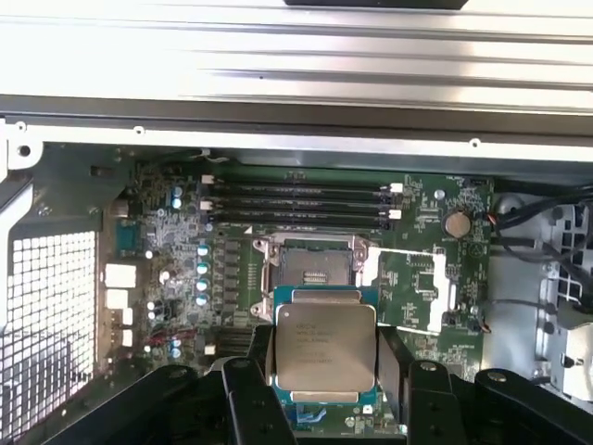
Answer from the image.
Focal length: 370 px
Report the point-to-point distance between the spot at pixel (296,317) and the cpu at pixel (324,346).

1.7 centimetres

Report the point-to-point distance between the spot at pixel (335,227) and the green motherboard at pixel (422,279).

8.4 centimetres

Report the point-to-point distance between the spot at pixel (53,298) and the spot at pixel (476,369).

32.3 centimetres

